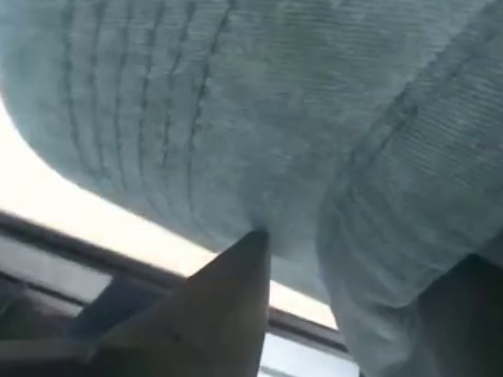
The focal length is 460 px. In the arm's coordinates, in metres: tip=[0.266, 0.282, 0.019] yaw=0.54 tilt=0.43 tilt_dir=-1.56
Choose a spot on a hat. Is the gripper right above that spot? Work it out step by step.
Hat: pixel (322, 100)
Going straight down, the gripper lands at: (348, 249)
Gap right in the picture ≈ -0.008 m
Gap up in the picture ≈ 0.037 m
Picture right, in the arm's axes = (cos(yaw), sin(yaw)) = (cos(0.54), sin(0.54)) = (0.858, 0.514)
Picture up, in the arm's axes = (-sin(yaw), cos(yaw)) = (-0.514, 0.858)
Move = gap right × picture right + gap up × picture up = -0.008 × (0.858, 0.514) + 0.037 × (-0.514, 0.858) = (-0.026, 0.028) m
New position = tip + move = (0.266, 0.282) + (-0.026, 0.028) = (0.240, 0.310) m
Length of the move = √((-0.026)² + 0.028²) = 0.038 m
Lined up (within 0.02 m)? 0.038 ≥ 0.02, so no
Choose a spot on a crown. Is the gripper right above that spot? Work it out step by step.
Crown: pixel (385, 269)
Going straight down, the gripper lands at: (348, 249)
Gap right in the picture ≈ 0.010 m
Gap up in the picture ≈ 0.008 m (measured in the arm's xy plane; from this camera angle, the point appears below the landing spot)
Picture right, in the arm's axes = (cos(yaw), sin(yaw)) = (cos(0.54), sin(0.54)) = (0.858, 0.514)
Picture up, in the arm's axes = (-sin(yaw), cos(yaw)) = (-0.514, 0.858)
Move = gap right × picture right + gap up × picture up = 0.010 × (0.858, 0.514) + 0.008 × (-0.514, 0.858) = (0.004, 0.012) m
New position = tip + move = (0.266, 0.282) + (0.004, 0.012) = (0.270, 0.294) m
Length of the move = √(0.004² + 0.012²) = 0.013 m
Lined up (within 0.02 m)? 0.013 < 0.02, so yes
